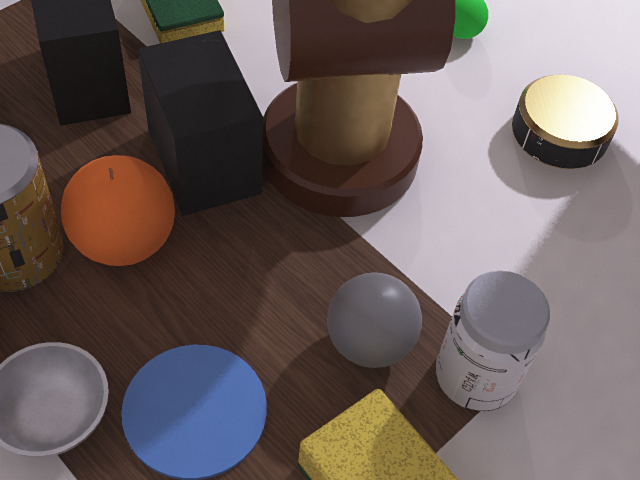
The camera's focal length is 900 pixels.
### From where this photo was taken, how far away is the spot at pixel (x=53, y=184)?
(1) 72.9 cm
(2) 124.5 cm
1

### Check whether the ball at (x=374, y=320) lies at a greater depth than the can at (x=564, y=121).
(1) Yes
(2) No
2

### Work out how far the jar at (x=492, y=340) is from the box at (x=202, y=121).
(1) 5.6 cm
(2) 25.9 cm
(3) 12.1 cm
2

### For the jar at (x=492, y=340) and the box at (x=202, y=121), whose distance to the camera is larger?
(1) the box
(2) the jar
1

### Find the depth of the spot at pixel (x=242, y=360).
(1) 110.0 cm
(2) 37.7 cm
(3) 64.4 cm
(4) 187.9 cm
3

